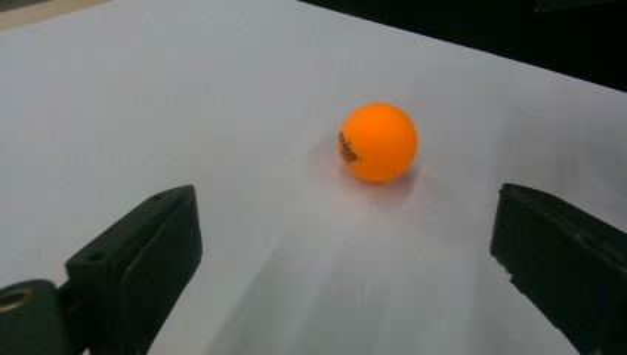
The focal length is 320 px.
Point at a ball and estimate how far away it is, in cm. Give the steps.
Pixel: (379, 141)
Opposite edges: (378, 102), (378, 182)
Apparent span = 182 - 102 = 80 px
Actual span ≈ 4.0 cm
Depth = focal length · actual span / apparent span = 320 · 4.0 / 80 = 16.0 cm
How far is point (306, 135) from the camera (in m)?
0.200
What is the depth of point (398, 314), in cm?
12.8
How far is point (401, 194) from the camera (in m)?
0.173
